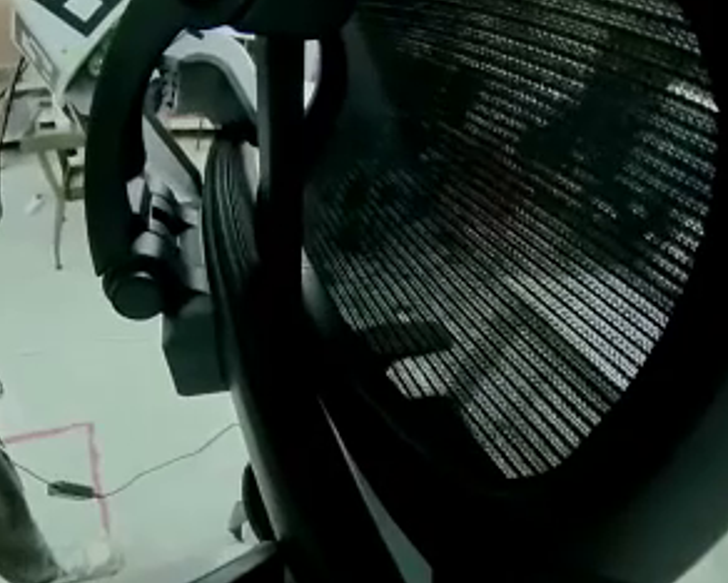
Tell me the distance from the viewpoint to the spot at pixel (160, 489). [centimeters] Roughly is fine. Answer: 95 centimeters.
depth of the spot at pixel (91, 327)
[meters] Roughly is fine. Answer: 1.37 meters.
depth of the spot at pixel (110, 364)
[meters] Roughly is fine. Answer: 1.26 meters.
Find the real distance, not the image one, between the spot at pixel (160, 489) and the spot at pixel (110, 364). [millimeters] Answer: 567 millimeters.
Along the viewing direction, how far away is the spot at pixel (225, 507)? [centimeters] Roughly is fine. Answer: 97 centimeters.
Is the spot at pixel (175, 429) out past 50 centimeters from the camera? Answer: Yes.
